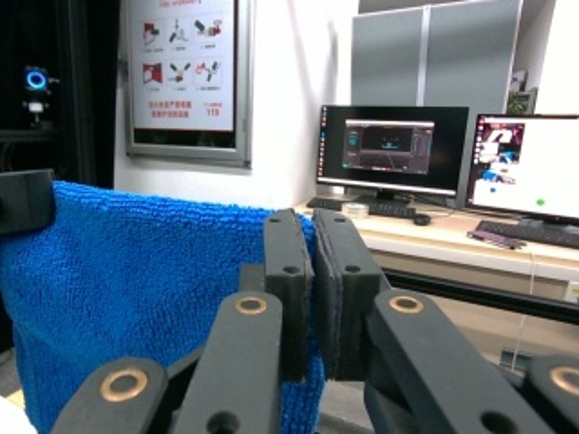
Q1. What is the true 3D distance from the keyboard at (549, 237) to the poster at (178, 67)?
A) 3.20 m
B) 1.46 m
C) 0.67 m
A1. B

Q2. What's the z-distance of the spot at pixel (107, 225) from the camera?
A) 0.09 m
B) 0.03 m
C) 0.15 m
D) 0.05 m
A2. C

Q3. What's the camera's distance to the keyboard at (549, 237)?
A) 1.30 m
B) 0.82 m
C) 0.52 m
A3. A

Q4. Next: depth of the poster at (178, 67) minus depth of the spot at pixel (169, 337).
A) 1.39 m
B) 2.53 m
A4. A

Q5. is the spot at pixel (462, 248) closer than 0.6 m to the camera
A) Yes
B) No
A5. B

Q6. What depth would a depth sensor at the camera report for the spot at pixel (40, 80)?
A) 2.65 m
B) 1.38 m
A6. B

